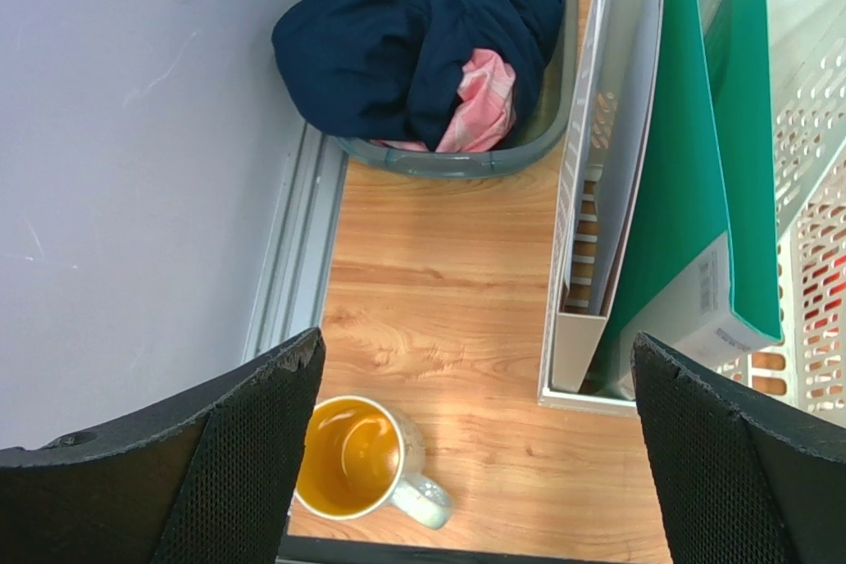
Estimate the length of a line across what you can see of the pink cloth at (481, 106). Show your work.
True span ~ 5.4 cm
Endpoints: (462, 100), (514, 117)
Apparent span = sqrt((514 - 462)**2 + (117 - 100)**2) = 55 px
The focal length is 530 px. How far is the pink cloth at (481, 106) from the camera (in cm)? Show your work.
Depth = focal length * true span / apparent span = 530 * 5.4 / 55 = 52.0 cm
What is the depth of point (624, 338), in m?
0.375
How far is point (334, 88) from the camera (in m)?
0.499
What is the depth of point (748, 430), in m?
0.084
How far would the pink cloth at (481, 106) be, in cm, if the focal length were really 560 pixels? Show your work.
Depth = focal length * true span / apparent span = 560 * 5.4 / 55 = 55.0 cm
